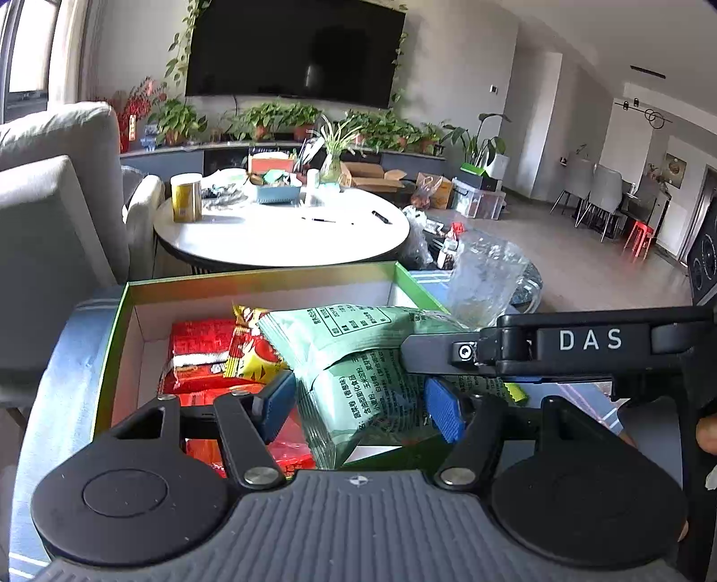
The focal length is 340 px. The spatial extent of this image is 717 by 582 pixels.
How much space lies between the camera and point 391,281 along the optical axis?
1.151 ft

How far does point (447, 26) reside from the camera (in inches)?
82.98

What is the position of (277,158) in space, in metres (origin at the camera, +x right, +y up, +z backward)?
(-0.283, 0.500, -1.083)

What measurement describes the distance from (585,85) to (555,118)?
2.964 feet

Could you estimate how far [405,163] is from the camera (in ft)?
8.195

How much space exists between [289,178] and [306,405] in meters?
1.017

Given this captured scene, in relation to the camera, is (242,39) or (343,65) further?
(343,65)

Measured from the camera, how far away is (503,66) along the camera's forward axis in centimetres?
256.2

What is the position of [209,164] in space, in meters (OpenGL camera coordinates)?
(-0.958, 0.876, -1.884)

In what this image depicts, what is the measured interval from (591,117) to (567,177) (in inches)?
45.06

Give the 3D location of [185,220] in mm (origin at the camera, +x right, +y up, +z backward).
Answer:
(-439, 205, -760)

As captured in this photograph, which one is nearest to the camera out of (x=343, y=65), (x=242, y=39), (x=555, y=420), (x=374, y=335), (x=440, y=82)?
(x=555, y=420)

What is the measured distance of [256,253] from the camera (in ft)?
2.186

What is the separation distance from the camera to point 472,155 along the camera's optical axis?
2.758 meters

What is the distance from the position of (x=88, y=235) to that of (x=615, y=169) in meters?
5.706

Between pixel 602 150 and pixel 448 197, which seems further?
pixel 602 150

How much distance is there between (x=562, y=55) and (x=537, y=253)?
2.818 m

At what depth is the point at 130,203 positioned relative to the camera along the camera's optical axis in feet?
2.026

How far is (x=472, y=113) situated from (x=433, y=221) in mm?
2288

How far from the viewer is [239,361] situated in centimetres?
21.2

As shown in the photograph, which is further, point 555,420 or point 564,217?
point 564,217

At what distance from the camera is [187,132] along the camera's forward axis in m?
1.739

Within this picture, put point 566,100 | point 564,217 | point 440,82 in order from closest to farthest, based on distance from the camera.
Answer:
point 440,82, point 566,100, point 564,217
